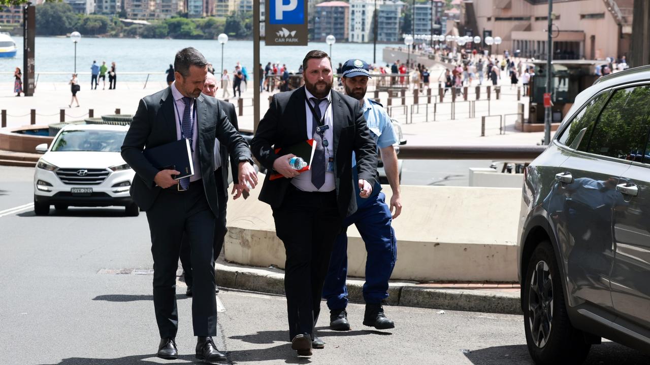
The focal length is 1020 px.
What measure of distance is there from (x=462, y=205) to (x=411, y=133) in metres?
29.8

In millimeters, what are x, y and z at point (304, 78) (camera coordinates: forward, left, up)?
(6000, 118, 609)

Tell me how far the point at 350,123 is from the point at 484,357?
162 cm

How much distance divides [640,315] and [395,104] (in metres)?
50.6

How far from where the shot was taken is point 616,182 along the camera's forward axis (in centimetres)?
494

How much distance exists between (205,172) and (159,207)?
33 centimetres

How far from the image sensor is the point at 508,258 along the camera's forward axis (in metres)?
7.88

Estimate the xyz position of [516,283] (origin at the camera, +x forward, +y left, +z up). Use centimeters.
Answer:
(795, -149, -79)

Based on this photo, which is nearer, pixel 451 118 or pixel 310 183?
pixel 310 183

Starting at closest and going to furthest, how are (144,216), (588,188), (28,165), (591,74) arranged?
(588,188) → (144,216) → (28,165) → (591,74)

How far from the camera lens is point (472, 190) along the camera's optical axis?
27.8 feet

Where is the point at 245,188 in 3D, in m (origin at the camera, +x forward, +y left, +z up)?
(5.91, 0.46, -0.03)

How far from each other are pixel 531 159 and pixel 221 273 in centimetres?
441

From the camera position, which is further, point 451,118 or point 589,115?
point 451,118

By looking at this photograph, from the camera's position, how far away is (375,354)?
619 cm

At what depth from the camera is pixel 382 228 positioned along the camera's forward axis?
6.83 m

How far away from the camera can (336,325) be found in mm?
6879

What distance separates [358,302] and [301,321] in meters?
2.06

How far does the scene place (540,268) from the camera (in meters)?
5.86

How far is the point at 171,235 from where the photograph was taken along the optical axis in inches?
233

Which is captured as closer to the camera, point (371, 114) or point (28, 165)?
point (371, 114)

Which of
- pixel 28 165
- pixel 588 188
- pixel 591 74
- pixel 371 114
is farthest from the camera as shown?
pixel 591 74

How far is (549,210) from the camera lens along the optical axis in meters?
5.69
